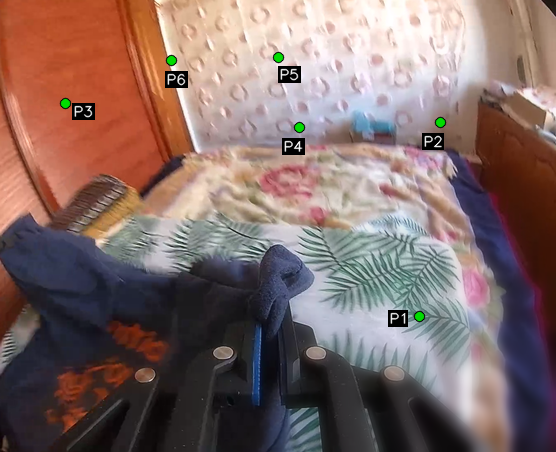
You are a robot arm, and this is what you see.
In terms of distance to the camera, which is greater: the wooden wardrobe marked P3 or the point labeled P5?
point labeled P5
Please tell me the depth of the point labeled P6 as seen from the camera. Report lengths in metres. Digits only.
1.76
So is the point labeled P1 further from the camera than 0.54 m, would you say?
No.
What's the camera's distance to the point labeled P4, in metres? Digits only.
1.90
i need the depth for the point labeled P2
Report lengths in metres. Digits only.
1.47
